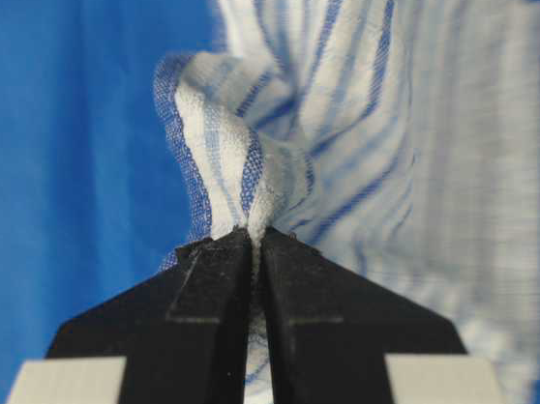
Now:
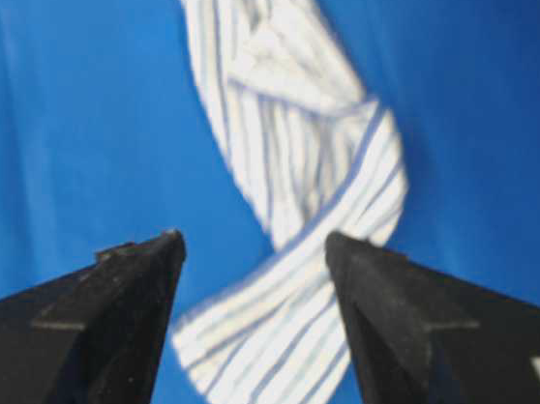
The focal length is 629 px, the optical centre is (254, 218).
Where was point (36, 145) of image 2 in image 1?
[112, 125]
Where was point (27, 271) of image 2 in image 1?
[84, 295]
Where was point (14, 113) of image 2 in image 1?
[87, 80]
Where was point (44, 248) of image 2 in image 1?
[109, 267]
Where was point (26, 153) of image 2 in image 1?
[98, 134]
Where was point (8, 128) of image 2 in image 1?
[78, 99]
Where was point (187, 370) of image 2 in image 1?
out of view
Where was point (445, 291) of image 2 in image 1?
on the gripper
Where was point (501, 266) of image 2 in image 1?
out of view
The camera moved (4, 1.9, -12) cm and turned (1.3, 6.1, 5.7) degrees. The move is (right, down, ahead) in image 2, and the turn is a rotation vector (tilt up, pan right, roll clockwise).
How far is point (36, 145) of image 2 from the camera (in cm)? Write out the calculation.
Same point in image 1: (112, 125)
Lens distortion: small
Without the rotation = (112, 125) rotated by (-1.3, -6.1, -5.7) degrees = (32, 155)
Disparity in y = 155 - 145 = 10 px
Pixels from centre = 155 - 218 = -63 px
Depth = (focal length * move down - pixels from centre * move ahead) / disparity = (629 * 1.9 - (-63) * (-12)) / 10 = (1195.1 - 756) / 10 = 439.1 / 10 = 43.9 cm
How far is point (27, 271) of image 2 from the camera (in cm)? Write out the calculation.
Same point in image 1: (84, 295)
Lens distortion: small
Without the rotation = (84, 295) rotated by (-1.3, -6.1, -5.7) degrees = (19, 333)
Disparity in y = 333 - 271 = 62 px
Pixels from centre = 333 - 218 = 115 px
Depth = (focal length * move down - pixels from centre * move ahead) / disparity = (629 * 1.9 - 115 * (-12)) / 62 = (1195.1 - (-1380)) / 62 = 2575.1 / 62 = 41.5 cm
